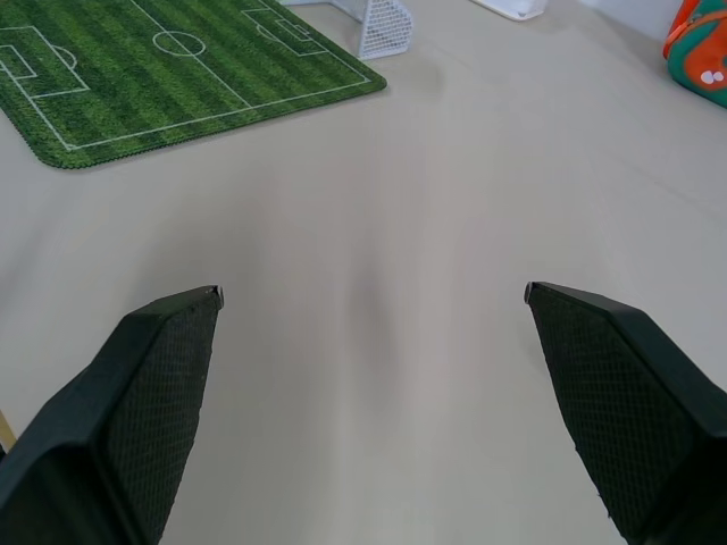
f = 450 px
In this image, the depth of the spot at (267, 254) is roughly 20.2 centimeters.
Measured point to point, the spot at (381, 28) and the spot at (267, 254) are 23.5 centimeters apart.
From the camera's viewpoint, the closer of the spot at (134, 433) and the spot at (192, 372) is the spot at (134, 433).
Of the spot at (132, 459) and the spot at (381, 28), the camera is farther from the spot at (381, 28).
